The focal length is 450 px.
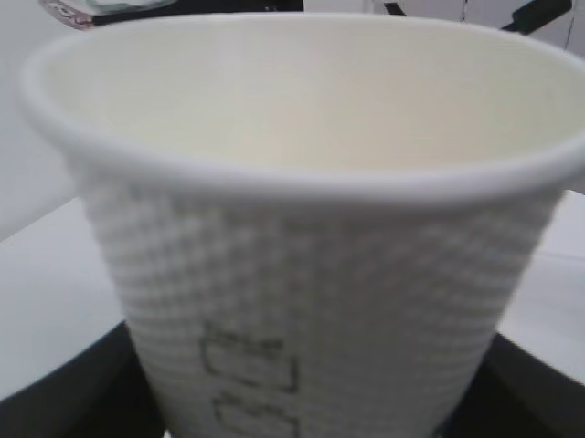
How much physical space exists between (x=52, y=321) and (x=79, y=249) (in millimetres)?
102

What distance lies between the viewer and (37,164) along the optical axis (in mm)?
510

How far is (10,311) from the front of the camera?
0.364m

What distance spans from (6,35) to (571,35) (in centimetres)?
112.7

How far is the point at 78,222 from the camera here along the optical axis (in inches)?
19.25

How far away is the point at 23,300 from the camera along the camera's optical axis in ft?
1.236

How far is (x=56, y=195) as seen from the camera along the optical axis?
1.769ft

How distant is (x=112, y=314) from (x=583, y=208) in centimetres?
48.0

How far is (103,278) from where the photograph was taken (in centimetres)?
40.0

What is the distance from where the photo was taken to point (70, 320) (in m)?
0.355

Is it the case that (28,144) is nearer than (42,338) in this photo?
No

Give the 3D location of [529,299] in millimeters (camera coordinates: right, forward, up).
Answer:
(189, 362, -76)

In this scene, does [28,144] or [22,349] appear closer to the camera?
[22,349]

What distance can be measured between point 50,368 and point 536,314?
357 millimetres

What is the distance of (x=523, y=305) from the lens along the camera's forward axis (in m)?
0.356

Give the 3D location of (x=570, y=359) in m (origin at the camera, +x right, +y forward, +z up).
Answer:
(0.190, 0.310, -0.106)

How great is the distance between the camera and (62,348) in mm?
329

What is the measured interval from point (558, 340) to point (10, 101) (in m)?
0.537

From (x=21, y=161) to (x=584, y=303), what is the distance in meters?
0.553

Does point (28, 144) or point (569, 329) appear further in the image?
point (28, 144)

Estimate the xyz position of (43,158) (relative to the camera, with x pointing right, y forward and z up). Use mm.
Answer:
(-285, 518, 53)
